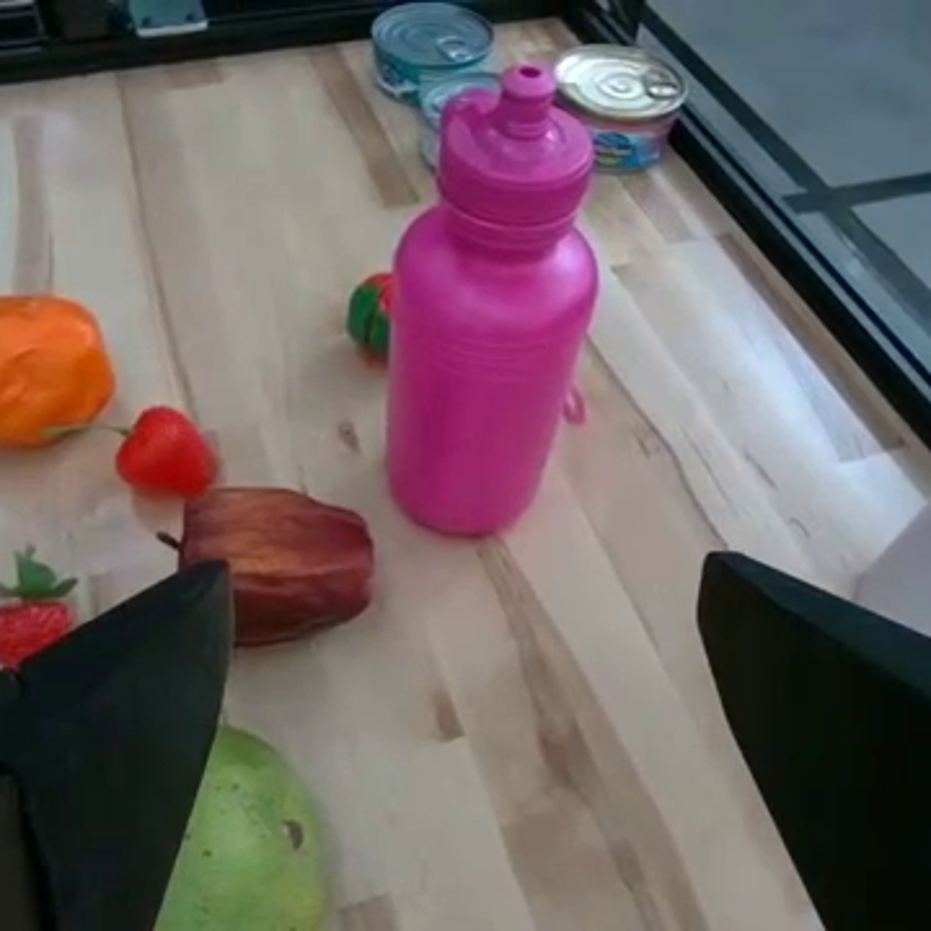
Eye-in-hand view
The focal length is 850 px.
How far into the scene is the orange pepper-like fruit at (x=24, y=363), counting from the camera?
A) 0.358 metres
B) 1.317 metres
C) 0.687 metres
A) 0.358 metres
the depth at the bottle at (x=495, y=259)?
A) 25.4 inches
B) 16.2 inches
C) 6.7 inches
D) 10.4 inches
D) 10.4 inches
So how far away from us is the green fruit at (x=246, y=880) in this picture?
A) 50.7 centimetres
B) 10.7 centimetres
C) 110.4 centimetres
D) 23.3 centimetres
D) 23.3 centimetres
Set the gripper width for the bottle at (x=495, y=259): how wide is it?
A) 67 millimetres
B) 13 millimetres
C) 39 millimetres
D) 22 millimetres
A) 67 millimetres
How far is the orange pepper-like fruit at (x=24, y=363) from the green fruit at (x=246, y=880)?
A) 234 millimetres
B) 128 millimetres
A) 234 millimetres
